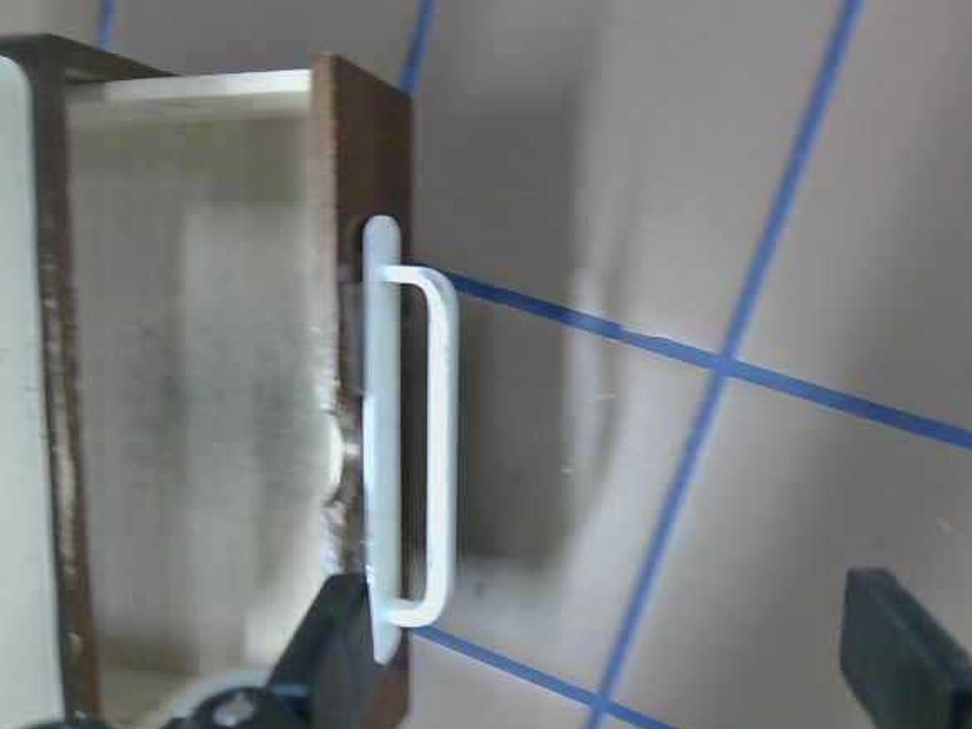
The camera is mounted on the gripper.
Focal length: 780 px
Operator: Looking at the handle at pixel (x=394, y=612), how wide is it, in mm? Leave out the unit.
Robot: 39
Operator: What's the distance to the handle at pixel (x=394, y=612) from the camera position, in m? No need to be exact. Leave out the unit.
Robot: 0.36
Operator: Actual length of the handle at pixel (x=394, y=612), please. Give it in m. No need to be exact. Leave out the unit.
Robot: 0.16
